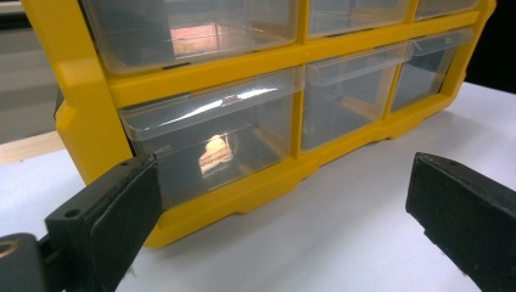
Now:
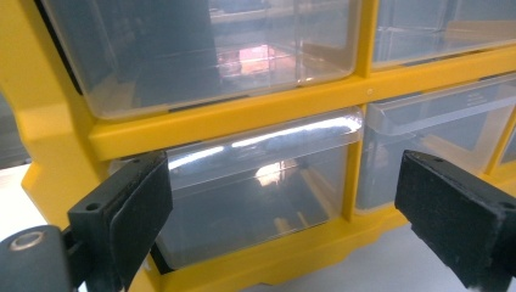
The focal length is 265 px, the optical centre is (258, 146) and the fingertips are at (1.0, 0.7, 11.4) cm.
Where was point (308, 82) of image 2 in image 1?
[263, 47]
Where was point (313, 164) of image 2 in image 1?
[263, 123]
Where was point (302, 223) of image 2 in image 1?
[261, 165]
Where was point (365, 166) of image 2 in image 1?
[306, 113]
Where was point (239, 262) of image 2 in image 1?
[215, 198]
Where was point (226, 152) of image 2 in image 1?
[208, 101]
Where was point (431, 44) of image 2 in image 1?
[343, 23]
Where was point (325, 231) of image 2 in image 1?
[280, 167]
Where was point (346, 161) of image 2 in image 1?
[292, 110]
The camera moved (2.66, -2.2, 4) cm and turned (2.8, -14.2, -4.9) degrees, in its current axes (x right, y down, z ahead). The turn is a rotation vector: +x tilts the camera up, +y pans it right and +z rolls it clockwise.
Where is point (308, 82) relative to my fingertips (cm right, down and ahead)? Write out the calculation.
Match in image 1: (263, 47)
Lens distortion: small
With the camera's turn undone = (263, 47) rotated by (-2.8, 14.2, 4.9) degrees = (338, 62)
Shift in x = 338 − 308 = 30 px
Pixels from centre = 338 − 258 = 80 px
Depth = (focal length × move right − pixels from centre × move ahead) ÷ shift = (265 × 2.66 − 80 × 4) ÷ 30 = (704.9 − 320) ÷ 30 = 384.9 ÷ 30 = 12.8 cm
Right of the camera = (x − centre x) × depth ÷ focal length = (308 − 258) × 12.8 ÷ 265 = 2.4 cm
Down from the camera = (y − centre y) × depth ÷ focal length = (82 − 146) × 12.8 ÷ 265 = -3.1 cm
Offset = (right, down, depth) − fingertips = (2.4, -3.1, 12.8) − (1.0, 0.7, 11.4) = (1.4, -3.8, 1.4) cm
Between the fingers? no
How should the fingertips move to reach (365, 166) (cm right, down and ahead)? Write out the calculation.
Match in image 1: (306, 113)
Lens distortion: small
With the camera's turn undone = (306, 113) rotated by (-2.8, 14.2, 4.9) degrees = (380, 131)
Shift in y = 131 − 166 = -35 px
Pixels from centre = 131 − 146 = -15 px
Depth = (focal length × move down − pixels from centre × move ahead) ÷ shift = (265 × (-2.2) − (-15) × 4) ÷ (-35) = (-583 − (-60)) ÷ (-35) = -523 ÷ (-35) = 14.9 cm
Right of the camera = (x − centre x) × depth ÷ focal length = (365 − 258) × 14.9 ÷ 265 = 6.0 cm
Down from the camera = (y − centre y) × depth ÷ focal length = (166 − 146) × 14.9 ÷ 265 = 1.1 cm
Offset = (right, down, depth) − fingertips = (6.0, 1.1, 14.9) − (1.0, 0.7, 11.4) = (5.0, 0.4, 3.5) cm
Between the fingers? no
